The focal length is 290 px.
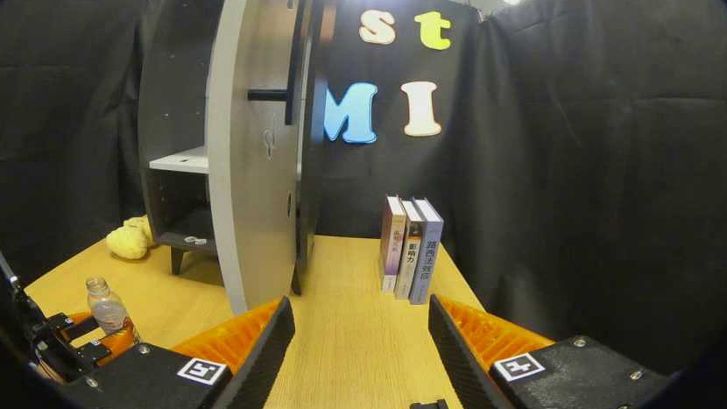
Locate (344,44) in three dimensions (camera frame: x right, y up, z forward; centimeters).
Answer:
(-8.2, 79.8, 104.8)

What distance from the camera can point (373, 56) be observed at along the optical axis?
1079mm

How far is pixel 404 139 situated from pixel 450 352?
1.135 meters

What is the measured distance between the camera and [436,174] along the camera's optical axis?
3.918 feet

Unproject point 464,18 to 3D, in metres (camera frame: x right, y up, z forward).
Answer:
(0.530, 1.054, 1.063)

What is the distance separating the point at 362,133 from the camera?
3.783 ft

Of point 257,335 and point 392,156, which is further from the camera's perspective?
point 392,156

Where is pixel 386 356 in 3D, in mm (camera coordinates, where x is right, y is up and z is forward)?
(44, -328, 457)

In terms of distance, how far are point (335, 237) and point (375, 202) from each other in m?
0.336

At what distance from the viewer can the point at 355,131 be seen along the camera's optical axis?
115.0 cm

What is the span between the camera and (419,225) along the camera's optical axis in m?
0.579

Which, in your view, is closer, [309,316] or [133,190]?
[309,316]

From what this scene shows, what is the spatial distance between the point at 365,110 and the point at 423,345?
1.015 meters

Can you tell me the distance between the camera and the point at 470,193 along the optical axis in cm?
116.1

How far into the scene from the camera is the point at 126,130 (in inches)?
34.90

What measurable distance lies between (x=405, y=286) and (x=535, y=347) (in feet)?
1.876

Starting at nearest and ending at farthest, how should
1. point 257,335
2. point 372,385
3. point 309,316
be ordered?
point 257,335 → point 372,385 → point 309,316

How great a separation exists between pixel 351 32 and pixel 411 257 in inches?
43.21

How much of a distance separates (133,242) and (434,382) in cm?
79.9

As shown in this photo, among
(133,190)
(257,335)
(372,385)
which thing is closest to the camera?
(257,335)

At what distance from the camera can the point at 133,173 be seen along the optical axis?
938 millimetres

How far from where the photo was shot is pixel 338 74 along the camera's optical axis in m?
1.086
